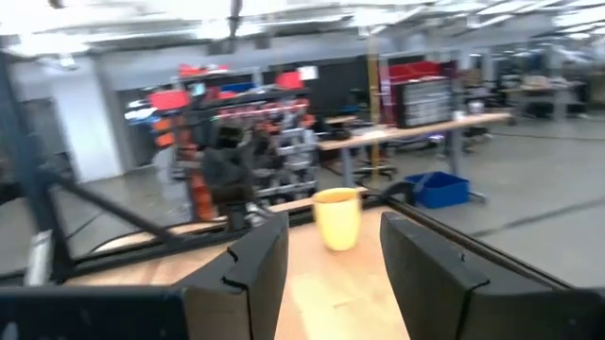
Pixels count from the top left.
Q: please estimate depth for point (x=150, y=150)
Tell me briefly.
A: The z-distance from the camera to point (x=150, y=150) is 16.6 feet.
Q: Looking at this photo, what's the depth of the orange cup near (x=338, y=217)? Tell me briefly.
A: The range from the camera to the orange cup near (x=338, y=217) is 1.8 feet.
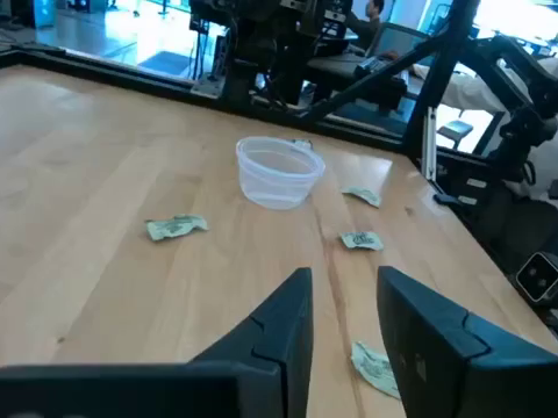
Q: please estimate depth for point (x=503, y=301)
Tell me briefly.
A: The z-distance from the camera to point (x=503, y=301) is 1.3 feet.
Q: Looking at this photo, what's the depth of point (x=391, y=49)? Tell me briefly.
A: The range from the camera to point (x=391, y=49) is 8.4 feet.
